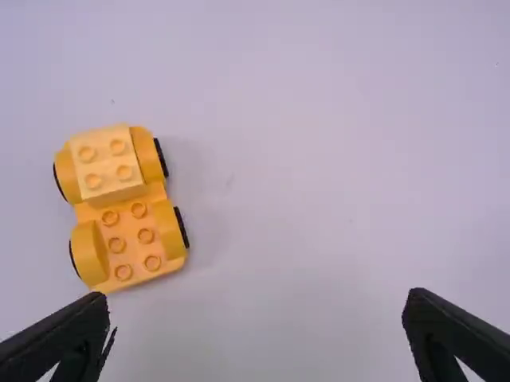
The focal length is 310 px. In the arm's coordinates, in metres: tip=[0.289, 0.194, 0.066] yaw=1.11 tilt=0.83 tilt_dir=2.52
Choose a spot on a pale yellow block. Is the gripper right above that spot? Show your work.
Pale yellow block: pixel (103, 163)
Going straight down, the gripper lands at: (228, 310)
Offset right in the image: about -0.073 m
Offset up in the image: about 0.075 m
Image right, in the arm's axes = (cos(yaw), sin(yaw)) = (cos(1.11), sin(1.11)) = (0.445, 0.896)
Image up, in the arm's axes = (-sin(yaw), cos(yaw)) = (-0.896, 0.445)
Move = offset right * image right + offset up * image up = -0.073 * (0.445, 0.896) + 0.075 * (-0.896, 0.445) = (-0.100, -0.032) m
Goal = tip + move = (0.289, 0.194) + (-0.100, -0.032) = (0.189, 0.162) m
Length of the move = sqrt((-0.100)^2 + (-0.032)^2) = 0.105 m
Lined up (within 0.02 m)? 0.105 >= 0.02, so no
